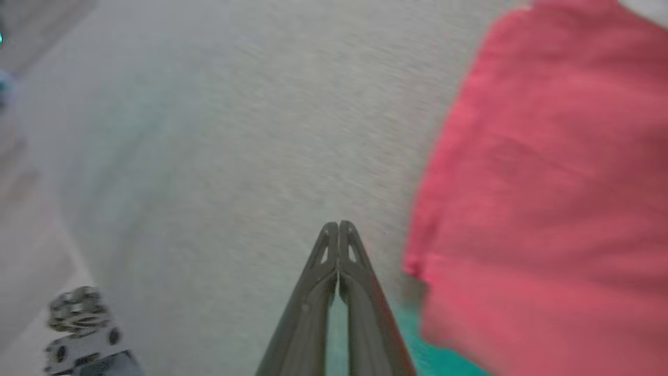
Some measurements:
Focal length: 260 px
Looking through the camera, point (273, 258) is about 14.0 centimeters away.
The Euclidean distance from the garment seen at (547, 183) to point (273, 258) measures 12.3 centimeters.
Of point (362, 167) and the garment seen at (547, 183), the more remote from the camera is point (362, 167).
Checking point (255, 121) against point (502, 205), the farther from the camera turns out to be point (255, 121).
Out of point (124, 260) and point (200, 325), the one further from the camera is point (124, 260).
